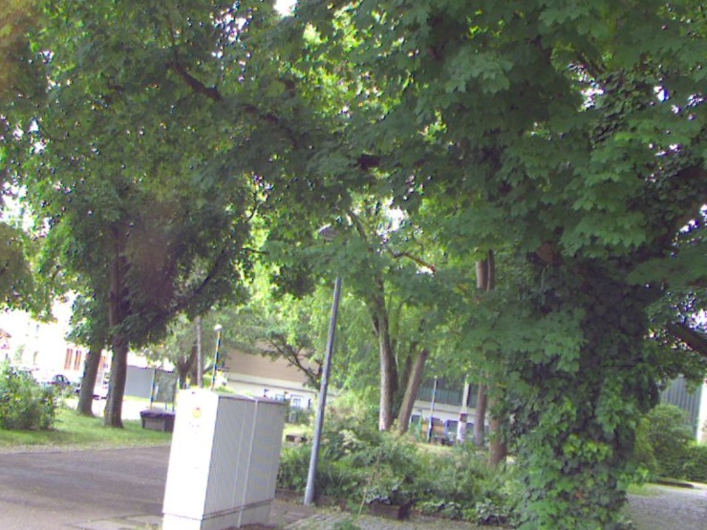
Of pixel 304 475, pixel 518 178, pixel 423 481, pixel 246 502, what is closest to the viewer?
pixel 518 178

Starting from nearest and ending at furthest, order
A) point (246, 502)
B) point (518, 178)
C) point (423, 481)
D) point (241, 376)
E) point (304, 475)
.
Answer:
point (518, 178), point (246, 502), point (304, 475), point (423, 481), point (241, 376)

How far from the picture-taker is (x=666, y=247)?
8.76 m

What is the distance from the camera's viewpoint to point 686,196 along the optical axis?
861 centimetres

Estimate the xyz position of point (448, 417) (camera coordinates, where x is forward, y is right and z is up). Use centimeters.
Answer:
(6904, 684, -1078)

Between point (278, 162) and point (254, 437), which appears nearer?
point (254, 437)

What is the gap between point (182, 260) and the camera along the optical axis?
80.7 ft

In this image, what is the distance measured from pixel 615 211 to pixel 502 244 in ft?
3.79

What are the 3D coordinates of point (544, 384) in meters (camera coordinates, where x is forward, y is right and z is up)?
(8.86, 1.74, -1.07)

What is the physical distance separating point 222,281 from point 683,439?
83.7 ft

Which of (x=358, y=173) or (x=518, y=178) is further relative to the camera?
(x=358, y=173)

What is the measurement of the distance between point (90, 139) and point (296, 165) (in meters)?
4.34

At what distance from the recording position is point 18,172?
24.7 m

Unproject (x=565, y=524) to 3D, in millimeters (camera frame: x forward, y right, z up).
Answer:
(8547, 1894, -2263)

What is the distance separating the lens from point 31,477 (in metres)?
12.7

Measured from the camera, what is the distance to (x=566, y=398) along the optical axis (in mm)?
8517

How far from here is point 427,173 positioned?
8.06 meters

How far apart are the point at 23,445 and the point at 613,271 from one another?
43.0ft

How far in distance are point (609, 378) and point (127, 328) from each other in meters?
19.8

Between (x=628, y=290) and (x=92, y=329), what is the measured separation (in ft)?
68.0

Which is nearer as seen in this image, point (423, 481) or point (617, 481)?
point (617, 481)

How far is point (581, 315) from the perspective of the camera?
323 inches

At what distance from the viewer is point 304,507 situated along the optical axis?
1361 cm
